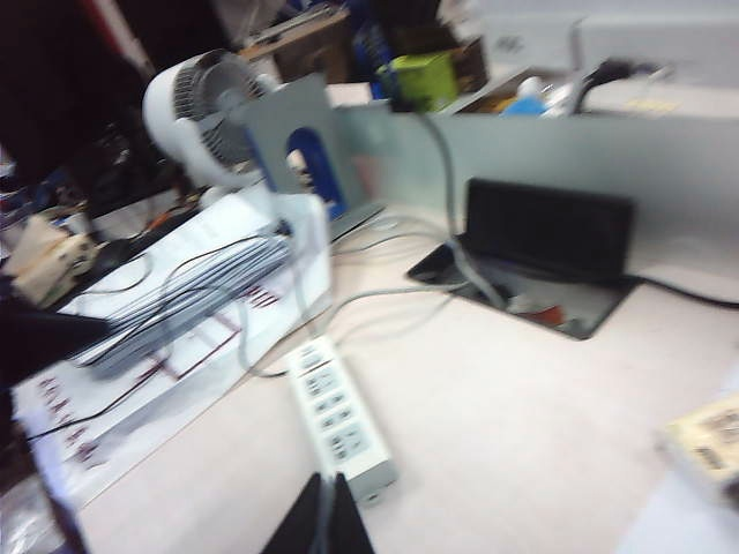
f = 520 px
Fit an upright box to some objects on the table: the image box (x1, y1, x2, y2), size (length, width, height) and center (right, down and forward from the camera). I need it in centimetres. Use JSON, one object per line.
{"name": "white power strip", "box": [285, 336, 397, 502], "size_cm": [18.7, 5.6, 3.6], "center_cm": [-3.3, 13.2, 50.5]}

